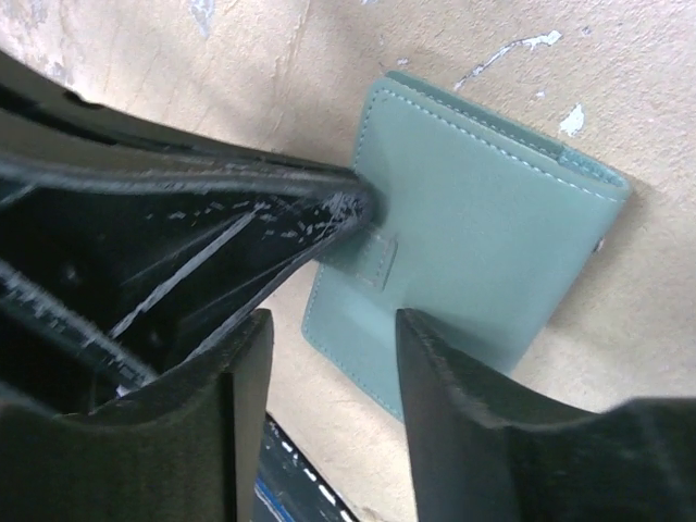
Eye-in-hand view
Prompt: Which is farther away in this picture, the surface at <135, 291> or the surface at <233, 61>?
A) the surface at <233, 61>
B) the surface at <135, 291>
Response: A)

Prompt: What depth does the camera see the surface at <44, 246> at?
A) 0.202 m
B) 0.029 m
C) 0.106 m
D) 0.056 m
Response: C)

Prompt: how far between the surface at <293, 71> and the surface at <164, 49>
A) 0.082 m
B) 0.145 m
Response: A)

